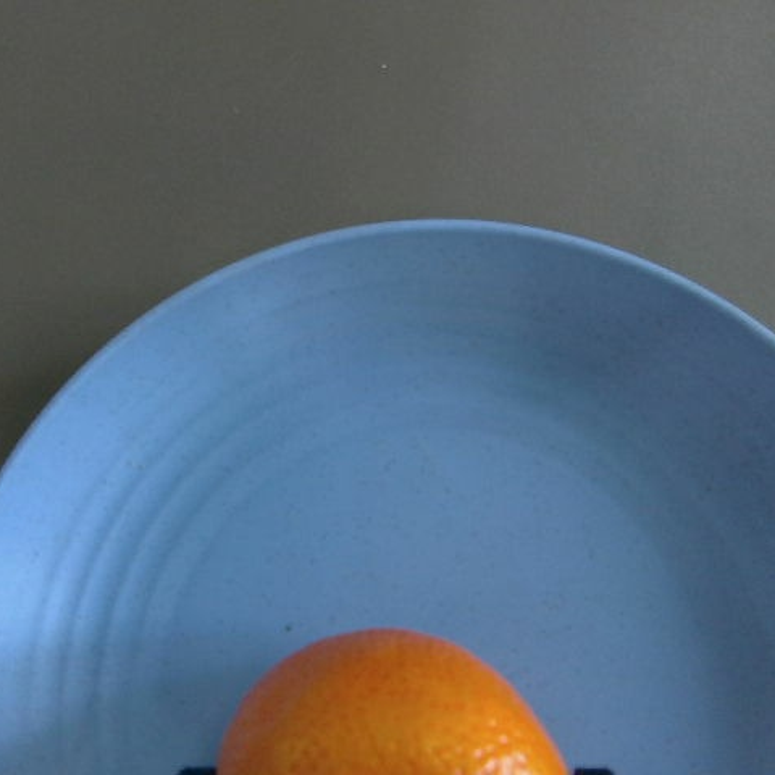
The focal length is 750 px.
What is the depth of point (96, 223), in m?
0.22
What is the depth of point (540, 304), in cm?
18.3
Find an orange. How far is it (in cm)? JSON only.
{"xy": [370, 701], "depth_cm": 13.3}
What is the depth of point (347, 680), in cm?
13.7
